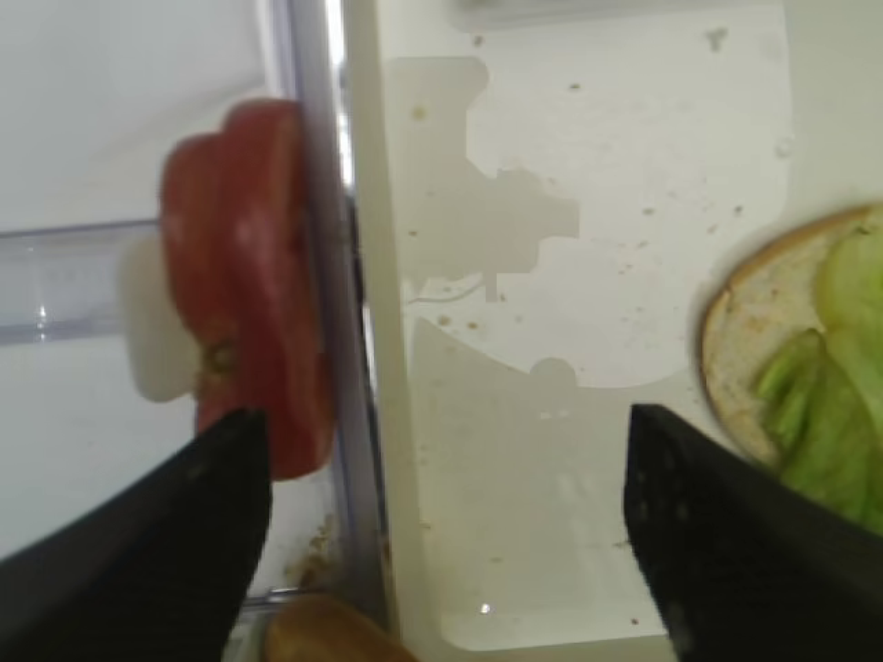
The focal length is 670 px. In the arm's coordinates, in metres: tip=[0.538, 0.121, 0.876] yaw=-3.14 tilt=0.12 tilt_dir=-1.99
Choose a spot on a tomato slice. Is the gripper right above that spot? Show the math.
Tomato slice: at (262, 193)
Spot straight below the gripper: (428, 310)
Gap right in the image ~ -0.036 m
Gap up in the image ~ 0.043 m
Image right, in the arm's axes = (cos(yaw), sin(yaw)) = (cos(-3.14), sin(-3.14)) = (-1.000, -0.002)
Image up, in the arm's axes = (-sin(yaw), cos(yaw)) = (0.002, -1.000)
Move = gap right * image right + gap up * image up = -0.036 * (-1.000, -0.002) + 0.043 * (0.002, -1.000) = (0.036, -0.043) m
New position = tip + move = (0.538, 0.121) + (0.036, -0.043) = (0.574, 0.078) m
Length of the move = sqrt(0.036**2 + (-0.043)**2) = 0.056 m
Lined up (within 0.02 m)? 0.056 >= 0.02, so no
